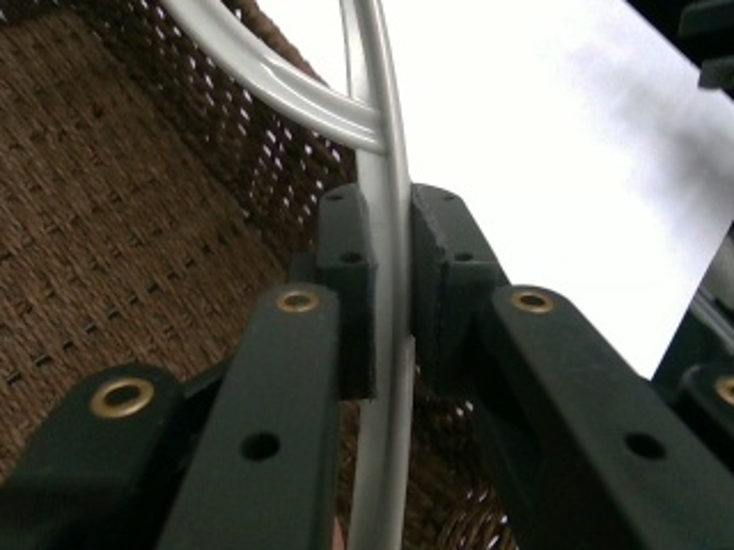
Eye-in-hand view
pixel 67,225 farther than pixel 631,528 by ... 0.20 meters.
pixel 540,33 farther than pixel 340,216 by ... 0.38 meters.
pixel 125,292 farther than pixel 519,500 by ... 0.17 meters.
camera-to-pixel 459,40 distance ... 0.42 meters.
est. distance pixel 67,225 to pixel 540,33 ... 0.45 meters.
